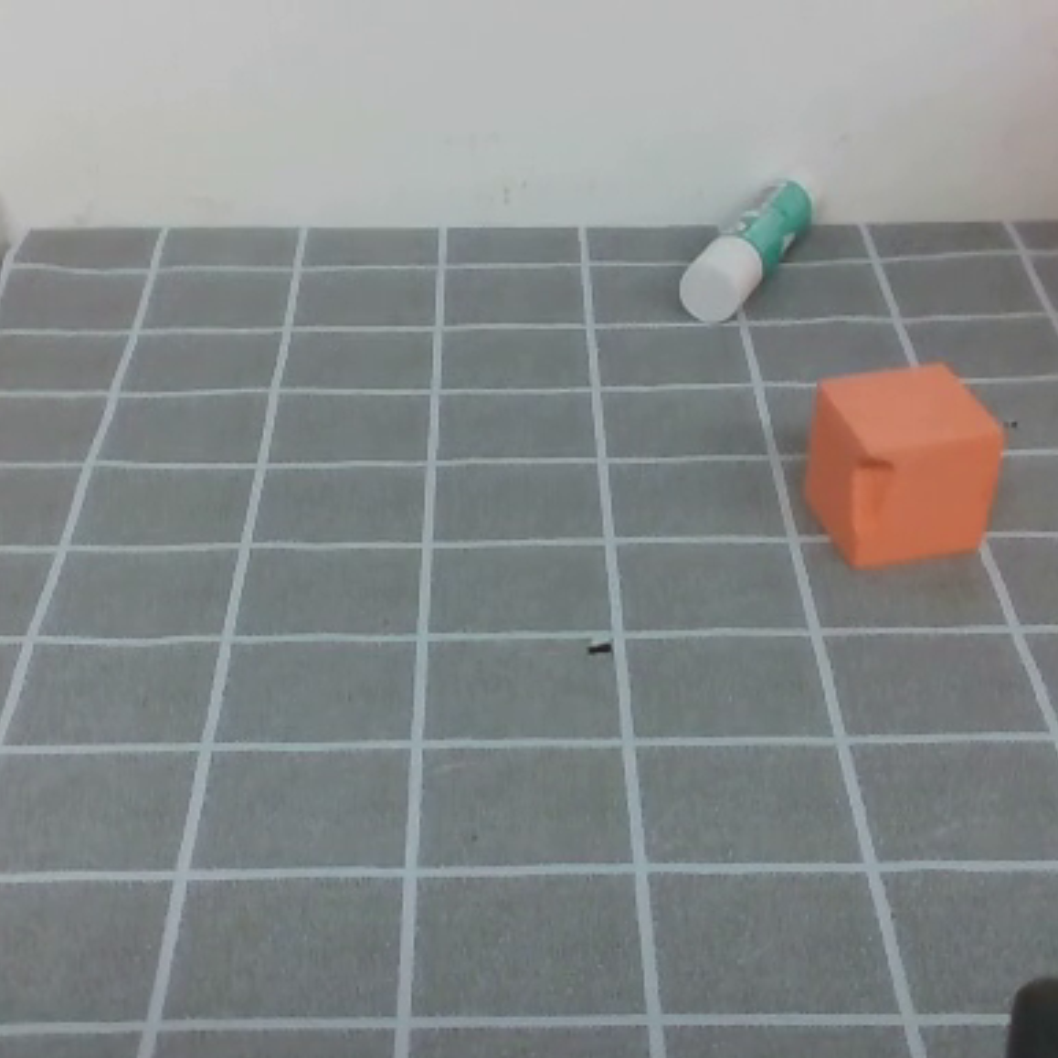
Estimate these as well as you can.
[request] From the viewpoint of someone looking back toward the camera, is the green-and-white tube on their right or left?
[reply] left
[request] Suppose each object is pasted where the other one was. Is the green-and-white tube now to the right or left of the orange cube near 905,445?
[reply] right
